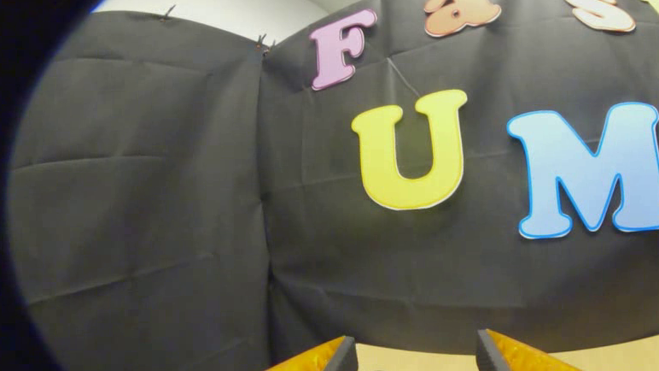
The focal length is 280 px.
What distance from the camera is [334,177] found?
3.178 feet

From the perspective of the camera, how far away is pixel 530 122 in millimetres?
514

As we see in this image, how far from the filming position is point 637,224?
1.001 ft

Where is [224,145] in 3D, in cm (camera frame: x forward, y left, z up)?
(123.2, 50.8, 21.8)

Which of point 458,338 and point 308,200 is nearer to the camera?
point 458,338

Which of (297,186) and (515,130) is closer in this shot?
(515,130)

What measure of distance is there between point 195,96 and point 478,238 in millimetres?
1331

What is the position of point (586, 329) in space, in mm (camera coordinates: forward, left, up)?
(355, -608, -408)

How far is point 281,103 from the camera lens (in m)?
1.284

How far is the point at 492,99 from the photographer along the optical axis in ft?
1.978

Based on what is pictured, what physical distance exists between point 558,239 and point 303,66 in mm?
1290

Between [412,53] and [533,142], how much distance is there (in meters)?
0.548

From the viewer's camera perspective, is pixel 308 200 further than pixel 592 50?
Yes

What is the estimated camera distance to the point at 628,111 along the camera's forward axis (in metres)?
0.329

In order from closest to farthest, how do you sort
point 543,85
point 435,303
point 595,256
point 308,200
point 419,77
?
point 595,256, point 543,85, point 435,303, point 419,77, point 308,200

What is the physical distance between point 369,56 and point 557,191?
0.852 metres

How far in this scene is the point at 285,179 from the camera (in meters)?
1.170

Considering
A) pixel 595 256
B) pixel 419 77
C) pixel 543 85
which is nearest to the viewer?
pixel 595 256

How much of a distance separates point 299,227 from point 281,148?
0.414 m

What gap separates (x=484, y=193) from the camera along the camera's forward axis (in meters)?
0.591

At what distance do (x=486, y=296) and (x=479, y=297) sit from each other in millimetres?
21

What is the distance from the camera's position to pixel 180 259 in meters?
0.911

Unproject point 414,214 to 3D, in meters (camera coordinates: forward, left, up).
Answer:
(0.722, -0.233, -0.089)
